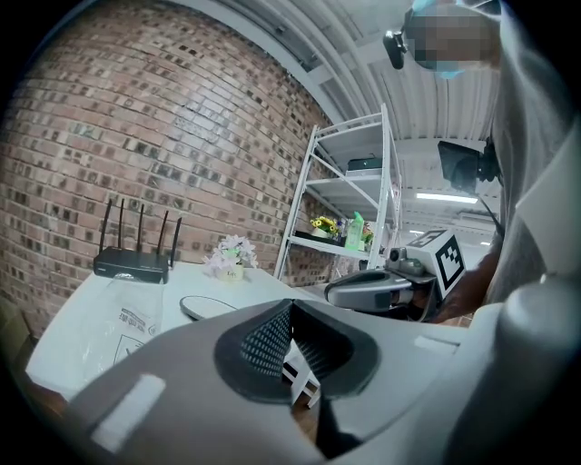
Please determine how far apart the spot at pixel (326, 193) and the footwear at (207, 306) are. (in millimeters) Format: JSON
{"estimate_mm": 1064}
Taking depth into account, what's the distance between the spot at pixel (369, 280) and the spot at pixel (241, 156)? (in millimeters) Format: JSON
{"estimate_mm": 818}
Quick sanity check: the spot at pixel (321, 168) more than 2700 millimetres out from the camera? Format: JSON
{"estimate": false}
